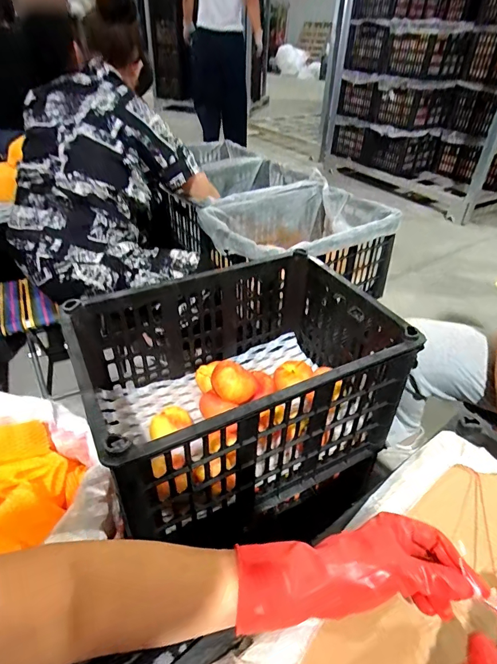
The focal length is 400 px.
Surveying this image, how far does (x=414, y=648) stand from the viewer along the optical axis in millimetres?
337

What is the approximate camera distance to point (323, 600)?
318mm

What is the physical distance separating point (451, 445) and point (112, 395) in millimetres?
583

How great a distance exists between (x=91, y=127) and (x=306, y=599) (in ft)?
3.625

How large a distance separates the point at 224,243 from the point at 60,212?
41.8 cm

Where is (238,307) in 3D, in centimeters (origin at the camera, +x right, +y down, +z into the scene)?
(-2.2, -5.5, 86.8)

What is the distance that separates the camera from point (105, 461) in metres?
0.431

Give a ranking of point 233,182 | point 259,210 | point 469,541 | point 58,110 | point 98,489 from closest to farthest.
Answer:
1. point 469,541
2. point 98,489
3. point 58,110
4. point 259,210
5. point 233,182

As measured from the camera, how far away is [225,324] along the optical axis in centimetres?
85.4

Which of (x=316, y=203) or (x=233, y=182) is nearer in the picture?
(x=316, y=203)

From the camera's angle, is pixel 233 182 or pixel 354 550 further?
pixel 233 182

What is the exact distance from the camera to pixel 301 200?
1350mm

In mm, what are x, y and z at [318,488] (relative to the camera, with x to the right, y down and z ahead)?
(139, 310, 786)

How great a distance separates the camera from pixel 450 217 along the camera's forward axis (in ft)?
8.383

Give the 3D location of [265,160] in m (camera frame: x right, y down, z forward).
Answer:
(0.069, -0.678, 1.572)

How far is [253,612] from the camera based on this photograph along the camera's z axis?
311 millimetres

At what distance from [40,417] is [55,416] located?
27 mm

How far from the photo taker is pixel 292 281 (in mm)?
874

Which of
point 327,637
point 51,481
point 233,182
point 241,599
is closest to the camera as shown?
point 241,599

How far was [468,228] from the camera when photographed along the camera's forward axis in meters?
2.529

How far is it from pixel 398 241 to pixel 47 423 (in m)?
2.120

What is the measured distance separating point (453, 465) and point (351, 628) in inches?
9.05

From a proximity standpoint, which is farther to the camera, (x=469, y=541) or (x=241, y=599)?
(x=469, y=541)
